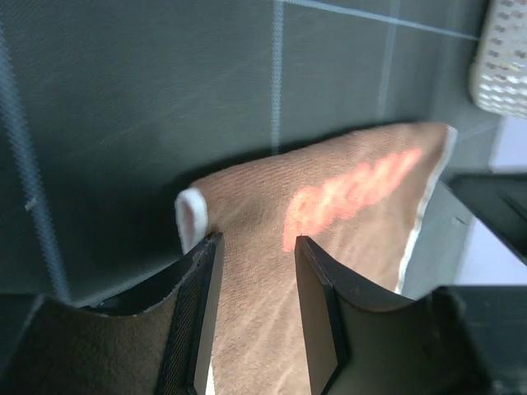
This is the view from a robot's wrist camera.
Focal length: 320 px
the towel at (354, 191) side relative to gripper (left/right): Right
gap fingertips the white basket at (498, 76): 13.2 in
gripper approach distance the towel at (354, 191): 2.3 in
